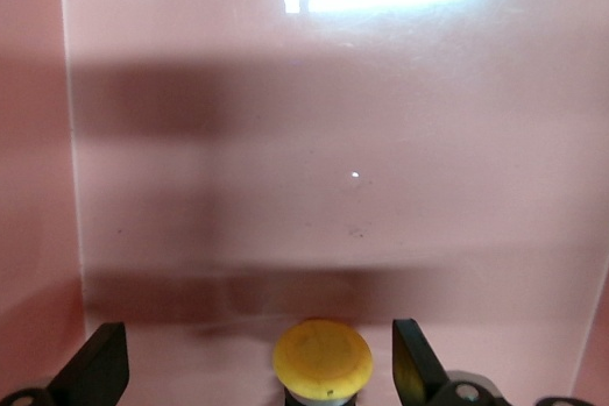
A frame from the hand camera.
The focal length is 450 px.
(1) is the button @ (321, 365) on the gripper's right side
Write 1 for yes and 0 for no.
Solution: 1
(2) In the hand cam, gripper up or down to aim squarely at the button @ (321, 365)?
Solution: Down.
